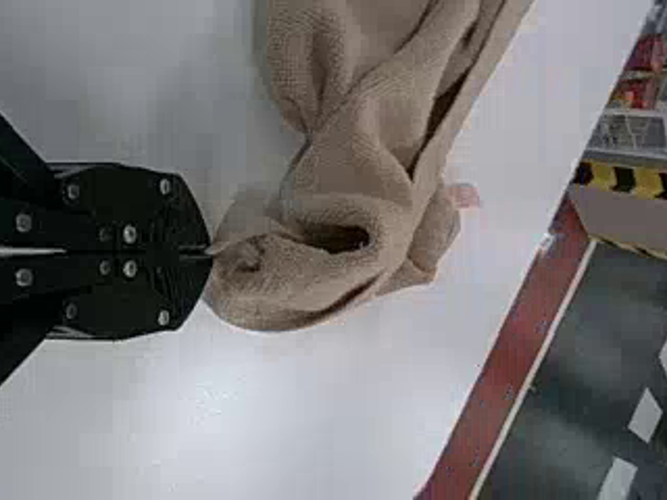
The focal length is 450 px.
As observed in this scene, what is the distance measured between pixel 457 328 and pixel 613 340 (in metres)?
4.140

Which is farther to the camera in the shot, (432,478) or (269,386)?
(432,478)

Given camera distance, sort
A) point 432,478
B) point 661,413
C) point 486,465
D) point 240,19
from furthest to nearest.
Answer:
point 661,413
point 486,465
point 432,478
point 240,19

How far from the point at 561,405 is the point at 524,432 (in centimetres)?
59.0

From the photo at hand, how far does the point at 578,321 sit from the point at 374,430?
3.181m

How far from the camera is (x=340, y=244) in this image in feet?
0.893

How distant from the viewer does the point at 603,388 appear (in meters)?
3.936

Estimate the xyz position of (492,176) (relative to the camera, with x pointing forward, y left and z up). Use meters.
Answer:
(0.389, -0.140, 0.065)

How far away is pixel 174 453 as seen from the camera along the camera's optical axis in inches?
10.20

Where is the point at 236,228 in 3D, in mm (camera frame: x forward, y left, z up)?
(245, 51, 12)

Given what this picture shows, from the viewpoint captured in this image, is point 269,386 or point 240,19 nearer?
point 240,19

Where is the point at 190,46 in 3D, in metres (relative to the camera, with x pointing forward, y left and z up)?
(0.205, 0.064, 0.091)

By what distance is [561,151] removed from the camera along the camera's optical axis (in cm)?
46.1

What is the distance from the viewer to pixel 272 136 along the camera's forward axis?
0.795 feet

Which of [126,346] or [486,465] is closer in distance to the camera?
[126,346]

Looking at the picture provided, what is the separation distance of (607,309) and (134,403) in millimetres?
3937

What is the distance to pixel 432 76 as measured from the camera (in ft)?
0.922

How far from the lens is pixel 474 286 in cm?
42.0

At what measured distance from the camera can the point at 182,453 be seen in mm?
263

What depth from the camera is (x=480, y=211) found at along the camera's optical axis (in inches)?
15.47

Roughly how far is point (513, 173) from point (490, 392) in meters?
2.308

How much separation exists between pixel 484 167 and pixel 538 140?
9.0 cm

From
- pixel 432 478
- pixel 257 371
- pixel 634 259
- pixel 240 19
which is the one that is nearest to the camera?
pixel 240 19
